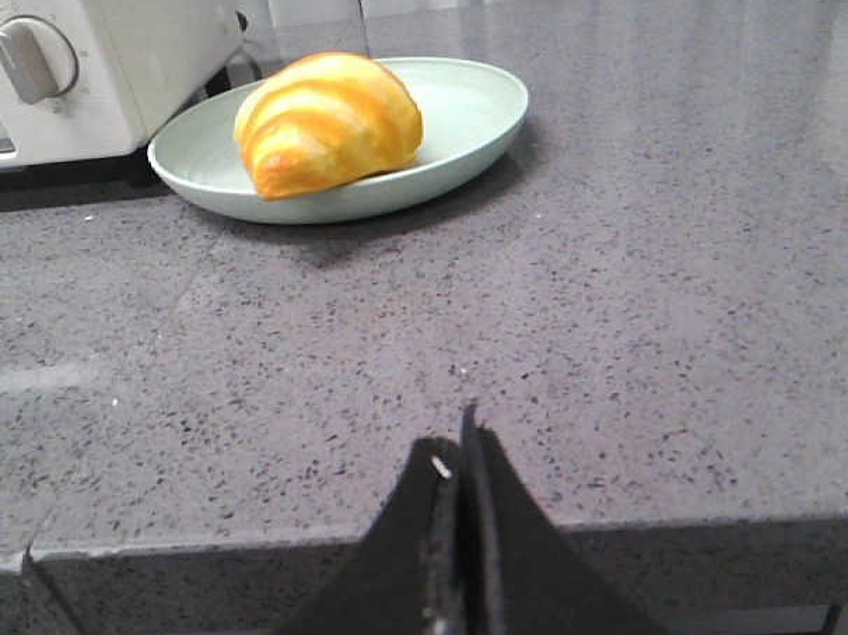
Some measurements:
(1) Work out how far left or right the bread is from the claw.
Solution: From here, 4.9 centimetres left.
(2) The bread - up or down from the gripper axis in the wrist image?
Solution: Move the hand up.
